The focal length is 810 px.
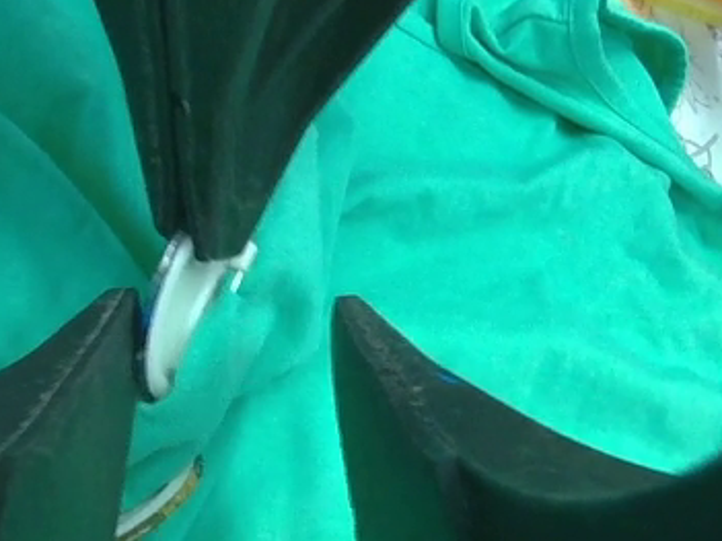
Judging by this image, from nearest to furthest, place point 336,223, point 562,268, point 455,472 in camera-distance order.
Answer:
point 455,472, point 336,223, point 562,268

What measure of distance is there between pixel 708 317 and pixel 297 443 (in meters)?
0.172

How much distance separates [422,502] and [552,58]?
0.828 ft

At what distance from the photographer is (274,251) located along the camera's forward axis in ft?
0.661

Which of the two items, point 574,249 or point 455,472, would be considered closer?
point 455,472

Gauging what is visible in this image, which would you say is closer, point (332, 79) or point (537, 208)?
point (332, 79)

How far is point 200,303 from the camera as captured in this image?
14.1 centimetres

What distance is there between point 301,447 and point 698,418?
15.3cm

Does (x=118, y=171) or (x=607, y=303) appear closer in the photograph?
(x=118, y=171)

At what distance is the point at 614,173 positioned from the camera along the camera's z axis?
0.991ft

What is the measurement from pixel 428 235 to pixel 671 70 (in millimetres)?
156

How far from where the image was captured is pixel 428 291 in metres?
0.255

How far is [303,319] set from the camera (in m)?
0.208

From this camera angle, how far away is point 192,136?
0.116 metres

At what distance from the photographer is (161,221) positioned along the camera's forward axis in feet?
0.442

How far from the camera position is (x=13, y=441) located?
0.076 m

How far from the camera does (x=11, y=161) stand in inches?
6.44

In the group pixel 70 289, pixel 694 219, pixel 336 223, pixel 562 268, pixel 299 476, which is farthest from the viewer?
pixel 694 219

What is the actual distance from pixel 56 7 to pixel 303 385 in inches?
4.72

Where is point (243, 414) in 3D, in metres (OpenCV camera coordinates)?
(-0.030, 0.037, 0.208)

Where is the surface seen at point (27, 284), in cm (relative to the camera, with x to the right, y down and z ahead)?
(-7.0, 0.3, 16.2)

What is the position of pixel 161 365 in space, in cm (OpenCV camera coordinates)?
(-3.4, 1.6, 13.7)

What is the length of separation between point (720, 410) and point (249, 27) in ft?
0.854
